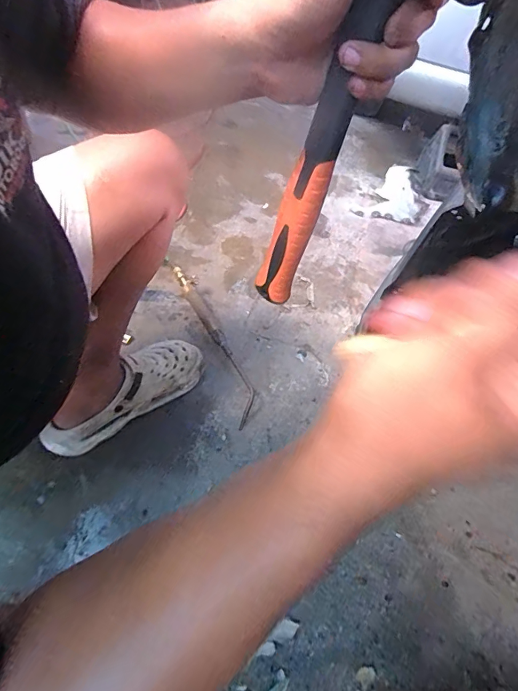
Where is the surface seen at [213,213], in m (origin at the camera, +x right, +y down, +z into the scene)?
(-0.142, -0.418, 1.260)

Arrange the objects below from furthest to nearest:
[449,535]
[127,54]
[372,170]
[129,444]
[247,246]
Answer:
[372,170] > [247,246] > [129,444] > [449,535] > [127,54]

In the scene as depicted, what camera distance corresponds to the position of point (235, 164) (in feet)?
4.86

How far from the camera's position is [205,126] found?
5.368 ft

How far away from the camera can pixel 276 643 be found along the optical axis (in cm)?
63.7

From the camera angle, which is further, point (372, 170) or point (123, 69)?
point (372, 170)

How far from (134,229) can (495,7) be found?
507mm

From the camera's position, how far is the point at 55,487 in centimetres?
74.9

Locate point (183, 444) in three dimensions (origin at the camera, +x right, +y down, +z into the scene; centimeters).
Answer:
(-13.4, 16.6, 80.6)

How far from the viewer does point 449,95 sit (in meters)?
1.20

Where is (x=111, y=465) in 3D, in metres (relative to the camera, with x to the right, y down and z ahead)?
(-0.249, 0.193, 0.778)

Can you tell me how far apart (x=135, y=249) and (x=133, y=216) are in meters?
0.05

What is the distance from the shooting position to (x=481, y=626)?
0.66m

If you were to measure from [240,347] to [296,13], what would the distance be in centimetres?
75.0

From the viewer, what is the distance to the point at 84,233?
0.55 metres

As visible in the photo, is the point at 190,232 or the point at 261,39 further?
the point at 190,232

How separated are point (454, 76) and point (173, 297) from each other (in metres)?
1.12

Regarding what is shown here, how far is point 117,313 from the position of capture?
0.67 m

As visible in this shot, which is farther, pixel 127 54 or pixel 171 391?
pixel 171 391

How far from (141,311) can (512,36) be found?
88.5cm

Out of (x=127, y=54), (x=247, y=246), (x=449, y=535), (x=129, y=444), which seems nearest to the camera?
(x=127, y=54)

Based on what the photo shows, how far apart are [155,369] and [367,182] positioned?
105.5 cm

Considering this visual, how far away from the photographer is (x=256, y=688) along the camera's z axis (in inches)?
24.22
